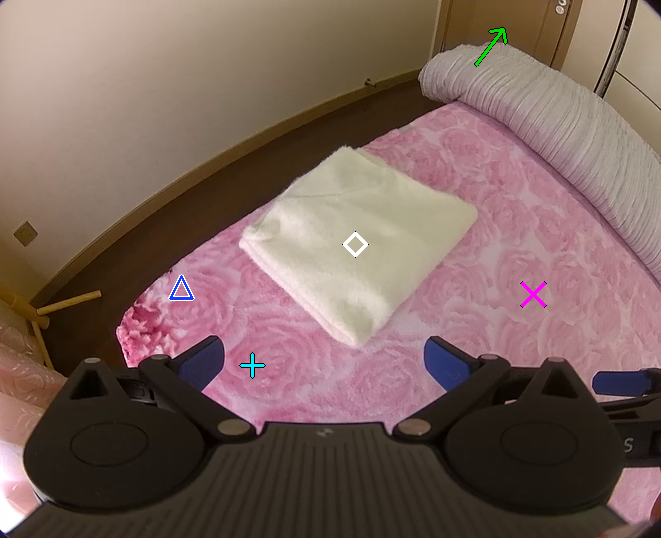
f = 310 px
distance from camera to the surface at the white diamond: 388 millimeters
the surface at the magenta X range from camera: 437 millimeters
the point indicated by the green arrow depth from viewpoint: 1244 millimeters
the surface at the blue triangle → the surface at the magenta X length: 554 millimeters
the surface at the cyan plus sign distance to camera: 355 millimeters
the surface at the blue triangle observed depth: 403 millimeters
